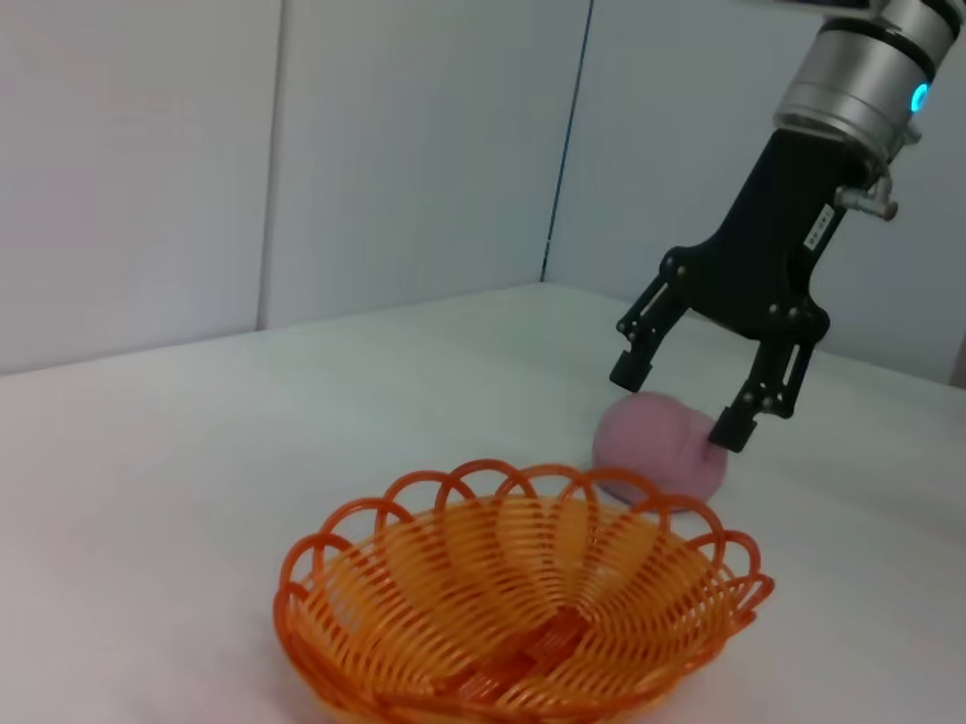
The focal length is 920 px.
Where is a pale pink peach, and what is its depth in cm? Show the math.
Location: (649, 444)
Edge pixels: (601, 421), (725, 464)
Size in the image = sqrt((725 - 601)^2 + (464 - 421)^2) = 131 px
Physical size: about 6.4 cm
Distance = focal length * physical size / size in the image = 920 * 6.4 / 131 = 44.9 cm
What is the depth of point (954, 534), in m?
0.49
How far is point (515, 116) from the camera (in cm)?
81.3
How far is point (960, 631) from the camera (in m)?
0.40
